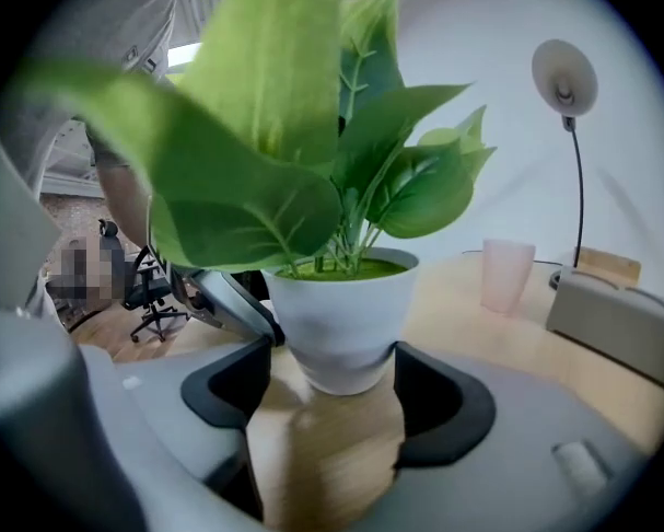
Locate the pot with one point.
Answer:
(342, 315)

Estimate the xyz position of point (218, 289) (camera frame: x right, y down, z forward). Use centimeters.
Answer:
(-8.7, 1.8, 11.1)

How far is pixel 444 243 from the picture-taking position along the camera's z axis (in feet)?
2.560

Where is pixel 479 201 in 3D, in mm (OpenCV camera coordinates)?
(655, -282, 559)

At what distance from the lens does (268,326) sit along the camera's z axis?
4.00 inches

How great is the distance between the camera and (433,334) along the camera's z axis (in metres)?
0.172

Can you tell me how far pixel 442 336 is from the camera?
0.538 feet

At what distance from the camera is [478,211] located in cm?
57.5

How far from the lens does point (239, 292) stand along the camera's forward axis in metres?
0.115

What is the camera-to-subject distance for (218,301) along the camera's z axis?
105mm

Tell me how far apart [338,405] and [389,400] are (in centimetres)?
3.9

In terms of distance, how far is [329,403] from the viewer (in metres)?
0.107
